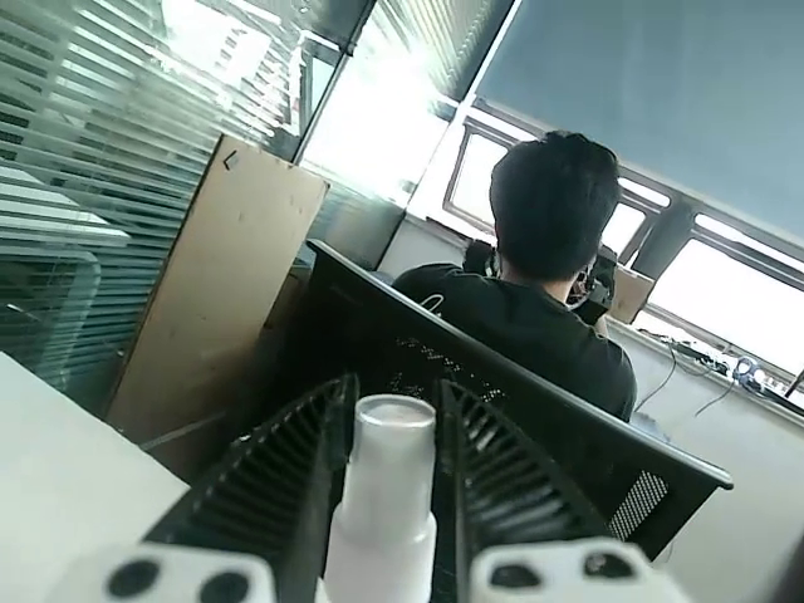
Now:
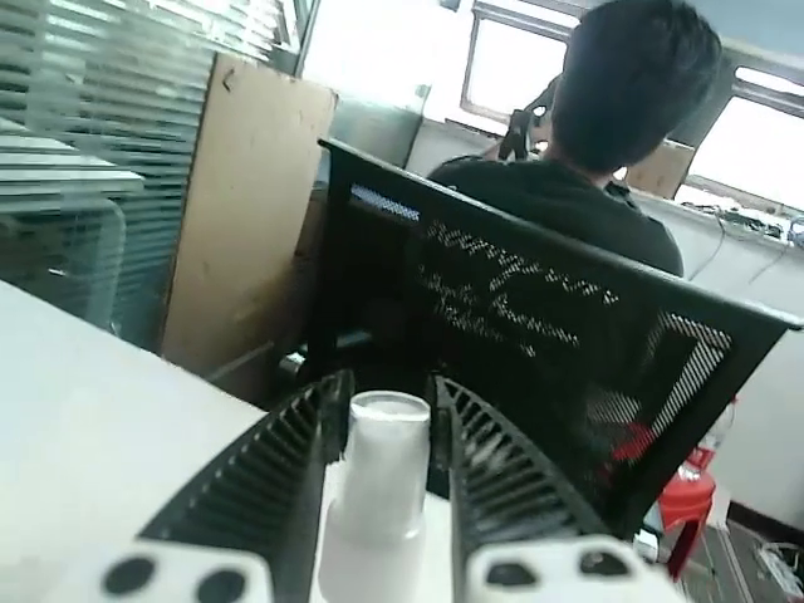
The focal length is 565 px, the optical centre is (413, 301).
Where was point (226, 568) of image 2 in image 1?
on the gripper
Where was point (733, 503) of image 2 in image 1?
out of view
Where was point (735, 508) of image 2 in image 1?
out of view
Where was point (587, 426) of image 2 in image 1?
hidden
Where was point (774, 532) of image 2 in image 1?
out of view
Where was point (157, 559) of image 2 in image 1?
on the gripper
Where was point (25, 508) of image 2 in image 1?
out of view
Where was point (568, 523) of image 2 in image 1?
on the gripper
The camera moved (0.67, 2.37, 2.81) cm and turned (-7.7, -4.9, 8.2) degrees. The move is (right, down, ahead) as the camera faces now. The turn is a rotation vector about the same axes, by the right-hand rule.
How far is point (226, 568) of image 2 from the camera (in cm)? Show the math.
In image 1: it moves with the camera, so can't triangulate
Depth by eye ≈ 7.3 cm
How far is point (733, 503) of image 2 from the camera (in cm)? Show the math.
In image 1: out of view, so can't triangulate
Depth by eye ≈ 212.9 cm
